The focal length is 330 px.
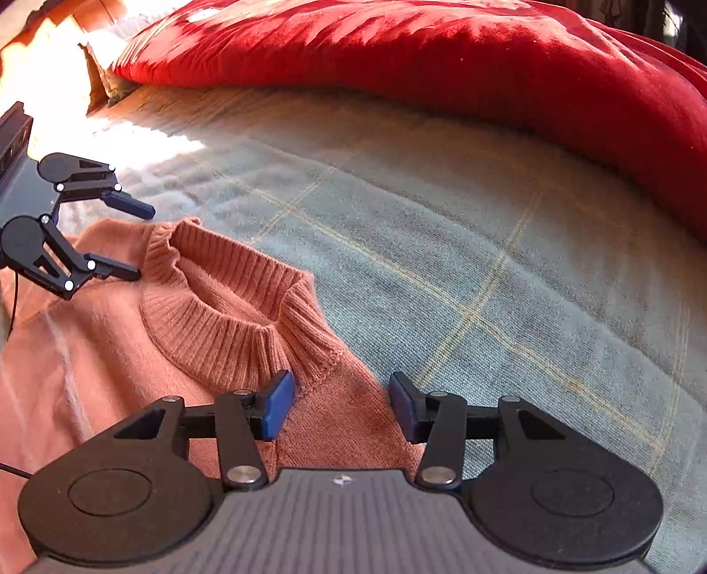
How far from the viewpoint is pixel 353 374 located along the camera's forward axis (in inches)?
5.76

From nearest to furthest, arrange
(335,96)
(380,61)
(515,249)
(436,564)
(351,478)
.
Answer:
1. (436,564)
2. (351,478)
3. (515,249)
4. (380,61)
5. (335,96)

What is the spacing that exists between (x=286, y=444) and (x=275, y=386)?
0.036m

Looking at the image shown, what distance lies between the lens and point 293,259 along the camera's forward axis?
21.3 centimetres

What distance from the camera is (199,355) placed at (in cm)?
14.8

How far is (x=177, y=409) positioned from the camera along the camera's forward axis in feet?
0.262

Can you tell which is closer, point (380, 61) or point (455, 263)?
point (455, 263)

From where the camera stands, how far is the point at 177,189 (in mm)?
261

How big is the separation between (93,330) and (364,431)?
0.169m

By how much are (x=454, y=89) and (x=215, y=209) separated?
23.8 centimetres

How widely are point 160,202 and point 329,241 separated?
163mm

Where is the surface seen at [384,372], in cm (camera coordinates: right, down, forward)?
(2.2, 3.6, 17.3)

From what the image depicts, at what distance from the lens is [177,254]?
179mm

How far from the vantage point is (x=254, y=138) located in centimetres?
30.4

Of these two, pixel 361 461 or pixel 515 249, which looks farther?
pixel 515 249

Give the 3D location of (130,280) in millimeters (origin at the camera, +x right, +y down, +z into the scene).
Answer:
(-137, -16, 181)

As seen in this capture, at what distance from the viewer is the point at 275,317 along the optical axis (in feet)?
0.535
